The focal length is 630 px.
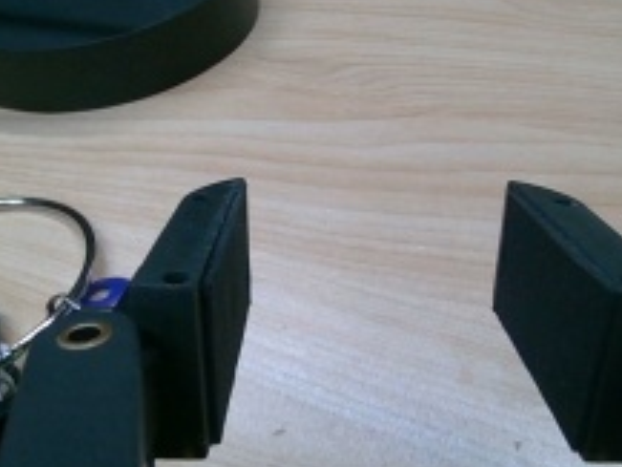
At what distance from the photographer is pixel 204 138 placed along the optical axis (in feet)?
0.786

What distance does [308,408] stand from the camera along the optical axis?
161 mm

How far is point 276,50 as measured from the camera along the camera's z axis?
0.917 ft

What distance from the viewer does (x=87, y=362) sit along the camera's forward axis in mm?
66

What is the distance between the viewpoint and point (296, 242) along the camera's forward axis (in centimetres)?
20.0

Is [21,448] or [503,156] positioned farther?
[503,156]

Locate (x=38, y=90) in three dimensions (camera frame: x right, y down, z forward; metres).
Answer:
(-0.110, -0.058, 0.251)

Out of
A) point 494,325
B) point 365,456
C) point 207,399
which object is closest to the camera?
point 207,399

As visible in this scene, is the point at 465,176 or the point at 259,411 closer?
the point at 259,411

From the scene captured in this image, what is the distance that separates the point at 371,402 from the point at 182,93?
161 millimetres

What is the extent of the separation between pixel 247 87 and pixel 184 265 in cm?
19.3

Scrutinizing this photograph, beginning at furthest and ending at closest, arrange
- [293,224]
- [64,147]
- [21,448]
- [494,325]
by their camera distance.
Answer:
[64,147] > [293,224] > [494,325] > [21,448]

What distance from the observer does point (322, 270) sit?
0.192 m

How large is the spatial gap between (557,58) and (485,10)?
0.165ft

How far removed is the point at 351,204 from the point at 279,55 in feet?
0.331

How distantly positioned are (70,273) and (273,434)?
3.43 inches

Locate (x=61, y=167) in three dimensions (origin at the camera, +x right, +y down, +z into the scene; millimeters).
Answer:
(-94, -25, 235)

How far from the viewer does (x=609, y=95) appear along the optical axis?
0.238 m

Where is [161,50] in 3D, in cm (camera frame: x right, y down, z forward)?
(-6.0, -7.5, 25.1)

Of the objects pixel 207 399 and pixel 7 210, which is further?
pixel 7 210

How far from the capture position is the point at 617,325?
0.073 metres

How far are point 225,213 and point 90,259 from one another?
0.115 meters

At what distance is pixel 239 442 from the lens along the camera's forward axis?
157 mm
